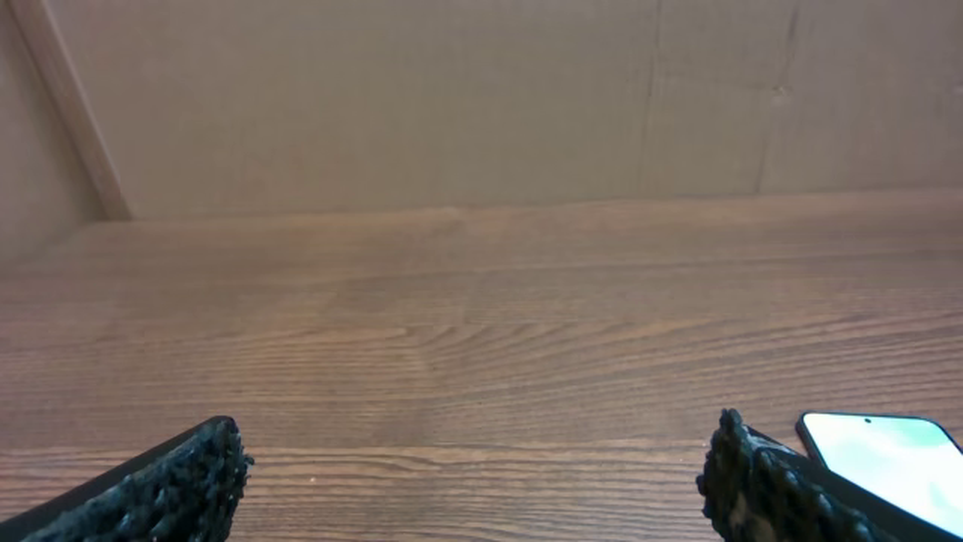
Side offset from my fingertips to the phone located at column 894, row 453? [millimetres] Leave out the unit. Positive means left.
-227
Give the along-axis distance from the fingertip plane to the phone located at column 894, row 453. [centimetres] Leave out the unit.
12.5
